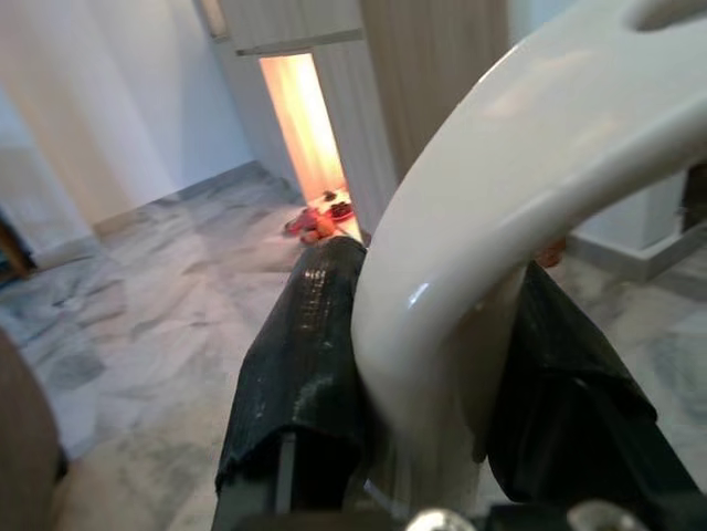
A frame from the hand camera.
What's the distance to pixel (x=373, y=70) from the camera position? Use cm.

109.1 cm.

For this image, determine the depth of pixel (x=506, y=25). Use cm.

118.1 cm.

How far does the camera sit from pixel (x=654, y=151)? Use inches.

2.5 in.

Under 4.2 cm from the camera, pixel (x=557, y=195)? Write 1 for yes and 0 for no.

0

